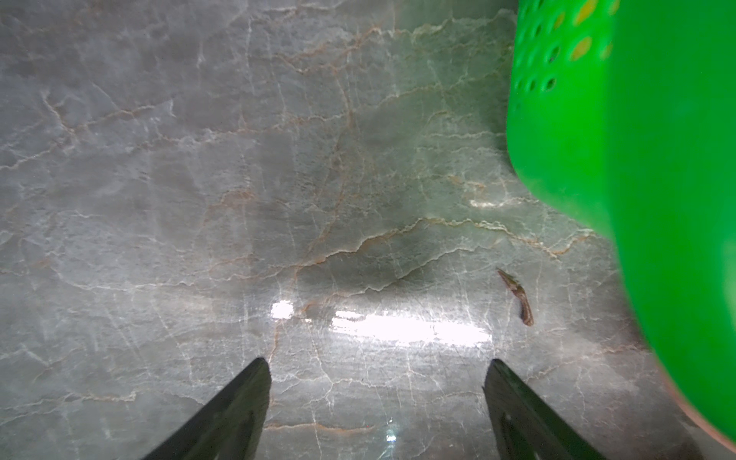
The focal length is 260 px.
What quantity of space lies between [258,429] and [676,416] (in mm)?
229

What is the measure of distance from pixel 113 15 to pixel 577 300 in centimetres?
23.5

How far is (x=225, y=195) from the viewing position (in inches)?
4.42

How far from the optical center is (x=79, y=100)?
102 mm

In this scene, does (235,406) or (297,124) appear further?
(297,124)

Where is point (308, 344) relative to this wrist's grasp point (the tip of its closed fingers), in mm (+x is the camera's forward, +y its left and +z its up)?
(32, 32, -4)

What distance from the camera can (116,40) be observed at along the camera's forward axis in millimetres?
99

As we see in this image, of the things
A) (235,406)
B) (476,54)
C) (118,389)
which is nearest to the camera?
(235,406)

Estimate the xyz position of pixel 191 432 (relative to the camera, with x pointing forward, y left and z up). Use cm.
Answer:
(6.4, 4.5, -4.8)

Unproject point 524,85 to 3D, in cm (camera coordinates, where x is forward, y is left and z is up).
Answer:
(8.6, -5.1, 4.5)

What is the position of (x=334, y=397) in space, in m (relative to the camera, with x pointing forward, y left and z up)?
(0.134, 0.020, -0.083)

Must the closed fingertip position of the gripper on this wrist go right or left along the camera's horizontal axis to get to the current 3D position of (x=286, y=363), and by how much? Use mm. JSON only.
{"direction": "left", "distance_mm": 44}

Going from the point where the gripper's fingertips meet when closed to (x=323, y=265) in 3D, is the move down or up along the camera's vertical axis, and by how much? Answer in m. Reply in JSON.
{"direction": "up", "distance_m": 0.034}

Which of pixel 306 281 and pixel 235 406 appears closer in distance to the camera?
pixel 235 406

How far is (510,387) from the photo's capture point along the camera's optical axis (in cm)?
7.8

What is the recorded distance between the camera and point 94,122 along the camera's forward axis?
0.10m

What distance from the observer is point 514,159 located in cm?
10.3

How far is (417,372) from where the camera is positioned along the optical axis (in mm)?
134

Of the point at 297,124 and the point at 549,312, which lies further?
the point at 549,312

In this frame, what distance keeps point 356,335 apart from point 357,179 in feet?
0.24

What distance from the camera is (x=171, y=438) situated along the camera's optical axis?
6.2cm

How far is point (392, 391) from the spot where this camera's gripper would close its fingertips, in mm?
51

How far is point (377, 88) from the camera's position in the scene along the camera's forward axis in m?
0.11

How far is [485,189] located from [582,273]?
67 mm

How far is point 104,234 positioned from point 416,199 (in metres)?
0.14

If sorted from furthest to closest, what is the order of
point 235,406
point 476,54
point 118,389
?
point 118,389 → point 476,54 → point 235,406

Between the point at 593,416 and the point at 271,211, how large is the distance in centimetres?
20.4
